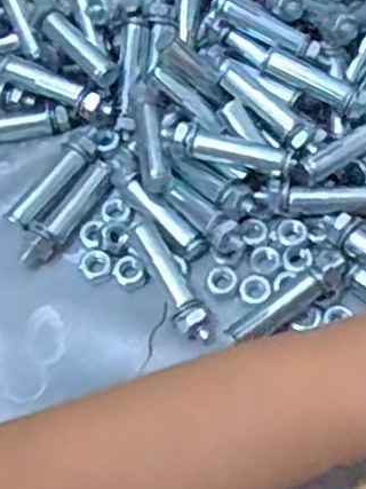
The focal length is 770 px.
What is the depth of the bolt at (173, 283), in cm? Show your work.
Edge pixels: (132, 222), (207, 341)
Real size ~ 5.6 cm
Size in the image = sqrt((207 - 132)**2 + (341 - 222)**2) = 141 px
Distance = focal length * real size / size in the image = 770 * 5.6 / 141 = 30.6 cm
